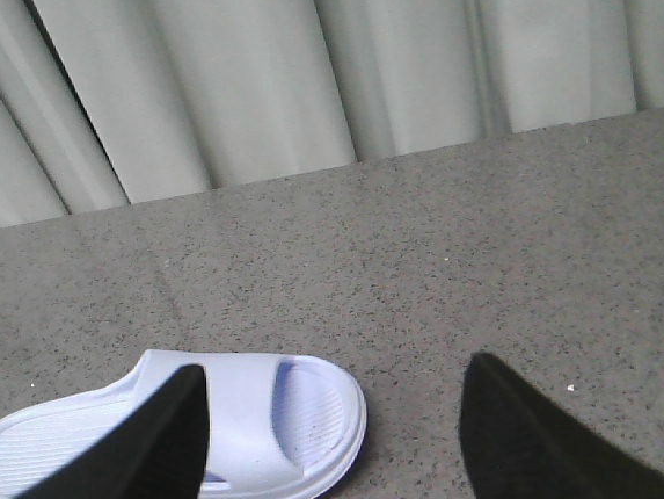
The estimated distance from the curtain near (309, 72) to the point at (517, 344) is 0.342m.
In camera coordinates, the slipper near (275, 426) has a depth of 0.301m.
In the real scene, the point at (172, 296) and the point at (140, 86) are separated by 0.231m, point to point.
